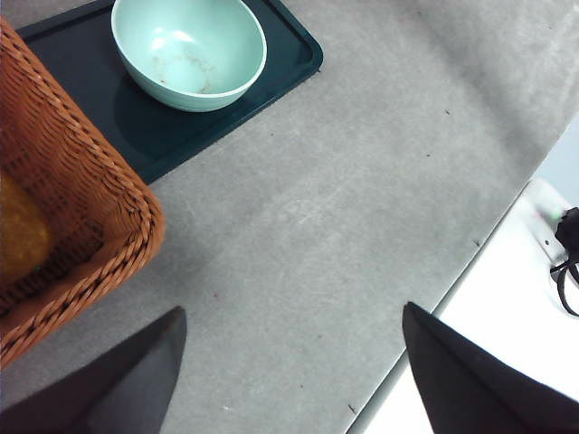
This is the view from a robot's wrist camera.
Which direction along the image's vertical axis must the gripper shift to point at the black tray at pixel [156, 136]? up
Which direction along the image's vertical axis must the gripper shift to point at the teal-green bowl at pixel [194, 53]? up
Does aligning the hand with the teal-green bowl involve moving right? nope
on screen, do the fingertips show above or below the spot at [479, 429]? above
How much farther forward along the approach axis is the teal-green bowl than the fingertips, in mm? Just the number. 308
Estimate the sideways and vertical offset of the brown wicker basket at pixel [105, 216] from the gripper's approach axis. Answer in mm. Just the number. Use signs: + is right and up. (-134, -29)
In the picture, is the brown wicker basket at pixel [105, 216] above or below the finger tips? above
